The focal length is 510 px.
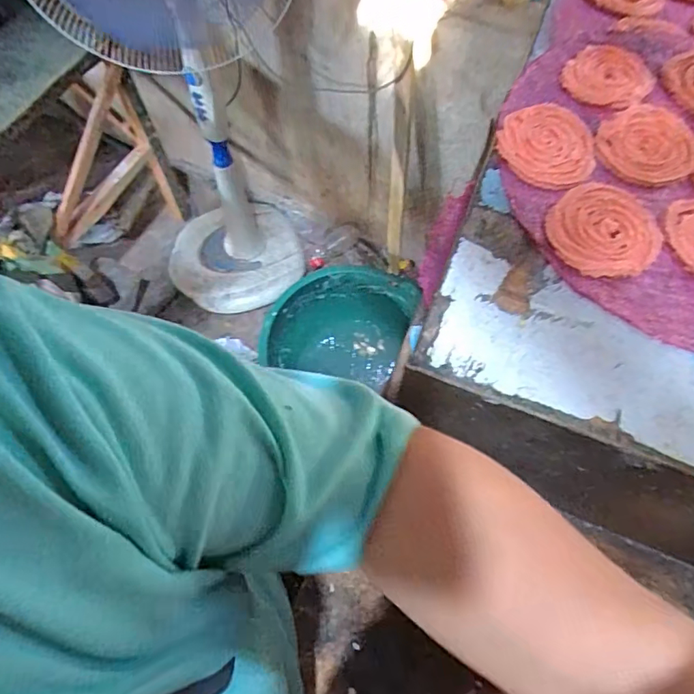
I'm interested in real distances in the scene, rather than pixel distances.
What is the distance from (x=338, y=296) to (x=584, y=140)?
995mm

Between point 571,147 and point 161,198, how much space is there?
4.748 feet

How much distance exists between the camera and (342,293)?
1388 millimetres

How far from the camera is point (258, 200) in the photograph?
5.266 feet

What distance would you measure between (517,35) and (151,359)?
0.878m

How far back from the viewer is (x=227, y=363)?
0.225 metres

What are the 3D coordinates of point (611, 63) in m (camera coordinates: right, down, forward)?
(0.245, -0.264, 0.454)

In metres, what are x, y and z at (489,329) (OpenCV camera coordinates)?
(0.104, -0.014, 0.369)

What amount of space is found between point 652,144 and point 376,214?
96.0cm

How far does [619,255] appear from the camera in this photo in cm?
38.4

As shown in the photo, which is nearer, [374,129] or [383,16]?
[383,16]

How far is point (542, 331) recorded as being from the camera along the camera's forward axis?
1.213 ft

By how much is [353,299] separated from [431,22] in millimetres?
698

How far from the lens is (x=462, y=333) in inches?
14.35

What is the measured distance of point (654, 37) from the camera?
470 millimetres

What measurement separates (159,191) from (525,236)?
1.433m

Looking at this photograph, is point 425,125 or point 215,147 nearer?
point 425,125

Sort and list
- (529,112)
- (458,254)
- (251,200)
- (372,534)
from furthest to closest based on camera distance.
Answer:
(251,200), (529,112), (458,254), (372,534)

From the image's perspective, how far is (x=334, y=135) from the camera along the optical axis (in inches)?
48.10

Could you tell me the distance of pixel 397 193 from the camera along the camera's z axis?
127.0 centimetres

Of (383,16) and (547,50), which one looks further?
(383,16)

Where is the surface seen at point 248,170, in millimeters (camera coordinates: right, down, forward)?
(-296, -531, 1494)

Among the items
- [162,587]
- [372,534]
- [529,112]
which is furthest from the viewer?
[529,112]
